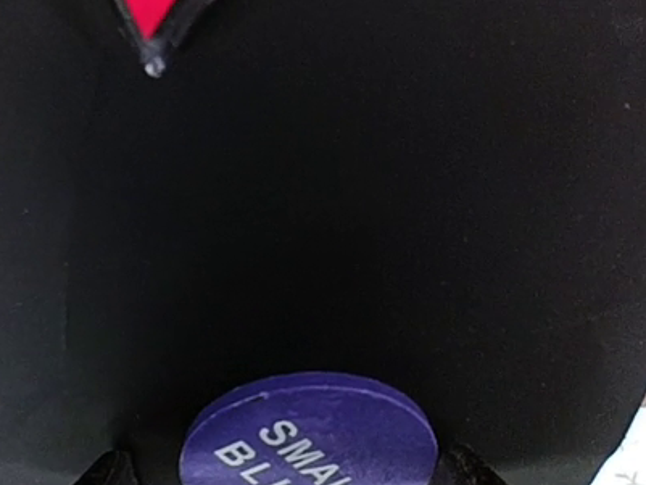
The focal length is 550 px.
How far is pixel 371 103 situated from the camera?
6.6 centimetres

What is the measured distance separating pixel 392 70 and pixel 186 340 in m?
0.049

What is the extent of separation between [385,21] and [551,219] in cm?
3.8

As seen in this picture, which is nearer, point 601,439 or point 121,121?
point 121,121

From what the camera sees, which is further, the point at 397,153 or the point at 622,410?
the point at 622,410

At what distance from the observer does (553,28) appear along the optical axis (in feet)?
0.208

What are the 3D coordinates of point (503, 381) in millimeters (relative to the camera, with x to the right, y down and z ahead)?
(32, 24, 91)

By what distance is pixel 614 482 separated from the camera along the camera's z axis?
115 millimetres

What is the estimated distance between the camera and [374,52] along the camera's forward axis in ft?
0.207

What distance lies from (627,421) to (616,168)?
0.062m

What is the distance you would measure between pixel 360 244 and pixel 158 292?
0.096ft

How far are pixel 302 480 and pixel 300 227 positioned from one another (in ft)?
0.160

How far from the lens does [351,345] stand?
8.4 centimetres

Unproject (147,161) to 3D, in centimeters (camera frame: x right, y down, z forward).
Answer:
(-2.2, -1.0, 6.7)

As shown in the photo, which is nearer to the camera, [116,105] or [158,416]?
[116,105]

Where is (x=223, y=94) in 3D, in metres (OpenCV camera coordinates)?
(-0.012, -0.018, 0.064)

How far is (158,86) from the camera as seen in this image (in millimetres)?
62

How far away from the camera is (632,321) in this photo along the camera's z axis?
0.291 feet

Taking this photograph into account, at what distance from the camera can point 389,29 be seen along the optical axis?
0.062m

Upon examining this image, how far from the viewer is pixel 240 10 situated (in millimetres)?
59

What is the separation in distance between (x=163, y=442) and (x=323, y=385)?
32 millimetres
